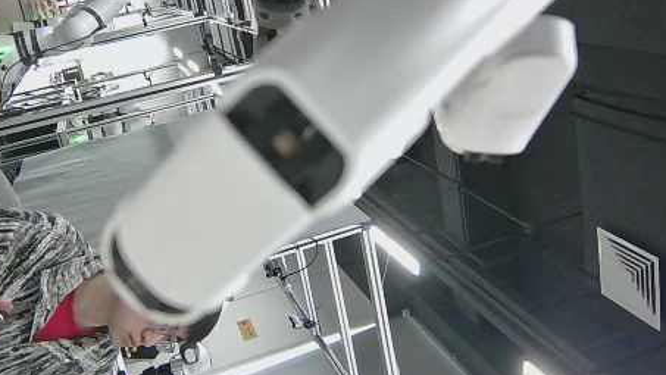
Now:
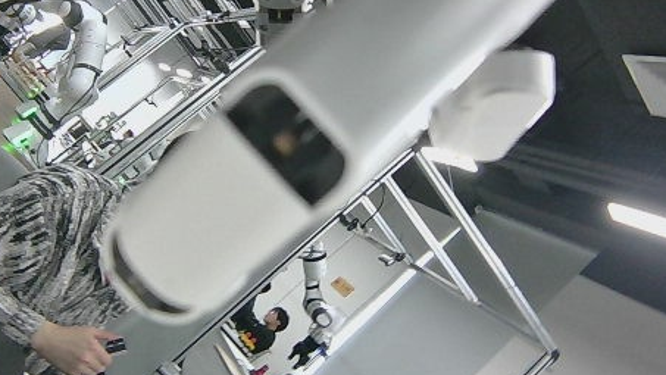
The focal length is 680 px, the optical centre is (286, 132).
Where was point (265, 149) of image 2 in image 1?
moved
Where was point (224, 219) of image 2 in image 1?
moved
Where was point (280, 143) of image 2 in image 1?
moved
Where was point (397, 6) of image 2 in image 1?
moved
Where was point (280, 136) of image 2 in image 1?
moved
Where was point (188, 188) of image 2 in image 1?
moved
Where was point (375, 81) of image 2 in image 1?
moved
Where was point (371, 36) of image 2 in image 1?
moved
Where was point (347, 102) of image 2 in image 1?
moved
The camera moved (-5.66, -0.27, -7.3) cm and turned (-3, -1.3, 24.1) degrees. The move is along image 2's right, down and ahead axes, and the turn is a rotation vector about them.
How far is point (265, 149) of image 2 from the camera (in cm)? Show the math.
In image 1: it moved, so can't triangulate
Depth: about 7.1 cm
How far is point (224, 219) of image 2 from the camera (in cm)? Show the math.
In image 1: it moved, so can't triangulate
Depth: about 7.4 cm
